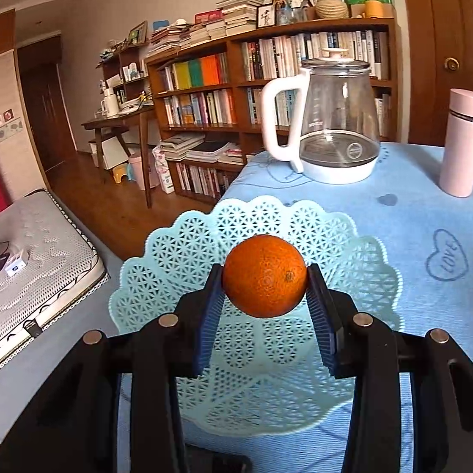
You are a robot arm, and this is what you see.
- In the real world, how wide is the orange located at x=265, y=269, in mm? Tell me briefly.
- Looks like 35 millimeters.
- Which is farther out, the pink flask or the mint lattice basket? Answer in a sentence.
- The pink flask is farther.
